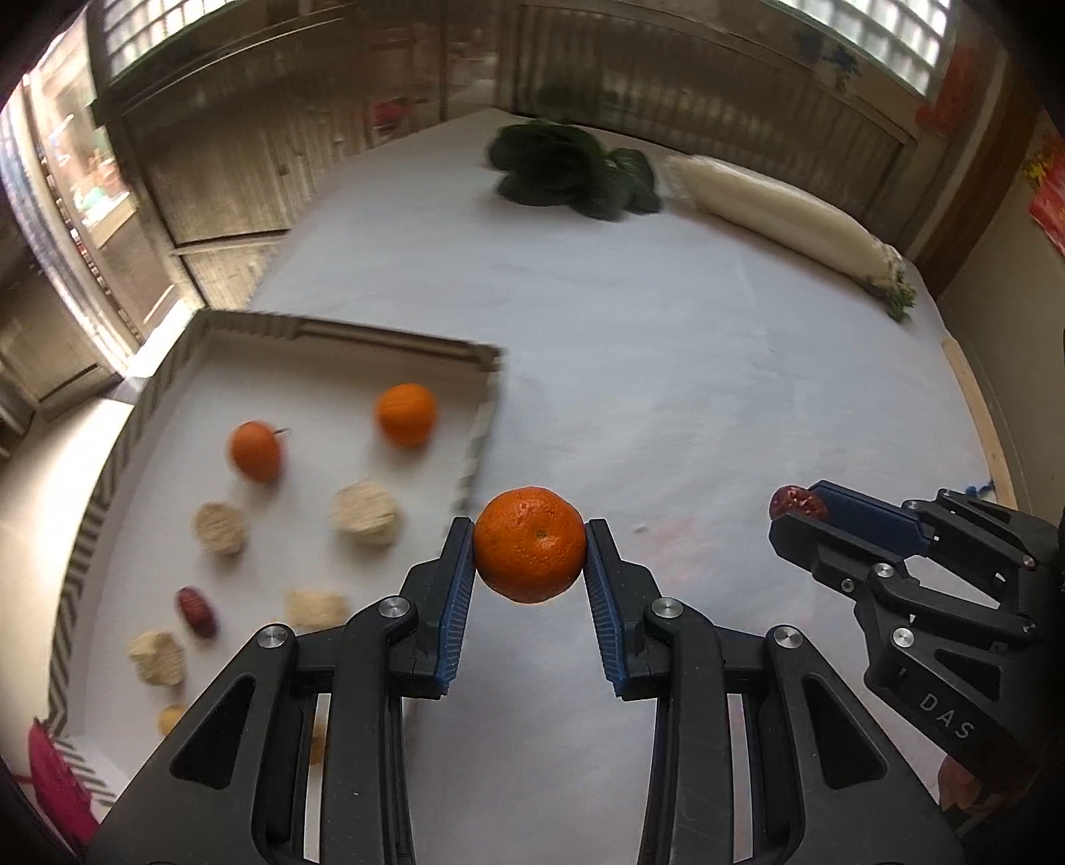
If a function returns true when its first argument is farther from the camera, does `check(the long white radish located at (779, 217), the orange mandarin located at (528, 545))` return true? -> Yes
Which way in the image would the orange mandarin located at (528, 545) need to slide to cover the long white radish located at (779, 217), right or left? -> Right
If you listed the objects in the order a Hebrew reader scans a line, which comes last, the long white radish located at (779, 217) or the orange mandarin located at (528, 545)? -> The orange mandarin
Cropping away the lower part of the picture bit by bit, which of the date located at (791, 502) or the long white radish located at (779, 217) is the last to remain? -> The long white radish
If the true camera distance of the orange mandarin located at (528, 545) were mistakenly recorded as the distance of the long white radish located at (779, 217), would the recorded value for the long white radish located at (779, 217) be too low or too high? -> Too low
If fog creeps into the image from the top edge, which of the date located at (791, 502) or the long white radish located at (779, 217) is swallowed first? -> The long white radish
